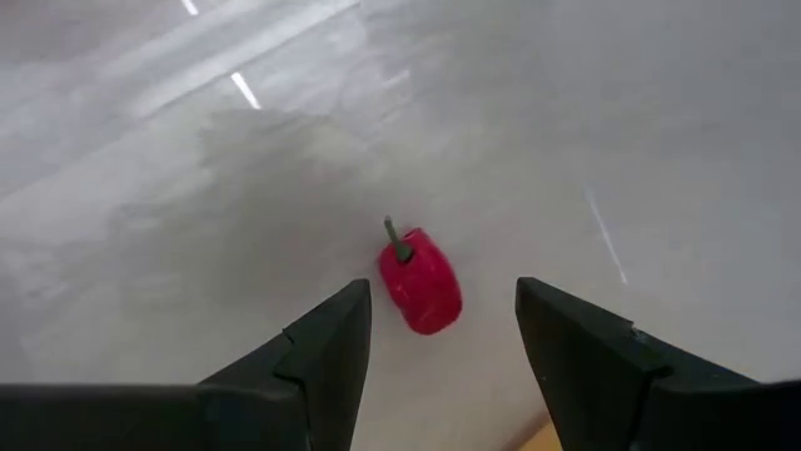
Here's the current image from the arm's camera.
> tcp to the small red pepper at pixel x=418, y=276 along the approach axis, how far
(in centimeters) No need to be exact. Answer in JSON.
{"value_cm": 2}
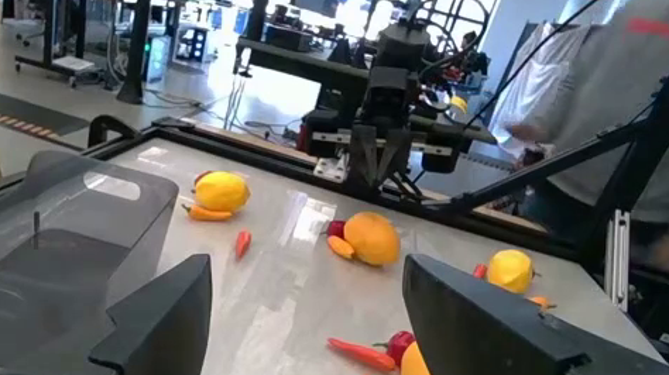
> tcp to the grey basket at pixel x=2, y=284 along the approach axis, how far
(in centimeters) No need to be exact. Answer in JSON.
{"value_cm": 13}
